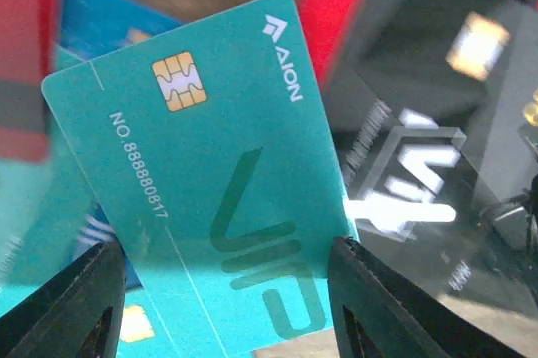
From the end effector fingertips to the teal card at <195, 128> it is 0.04 m.
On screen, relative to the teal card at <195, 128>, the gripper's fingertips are lower.
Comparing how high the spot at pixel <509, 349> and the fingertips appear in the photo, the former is lower.
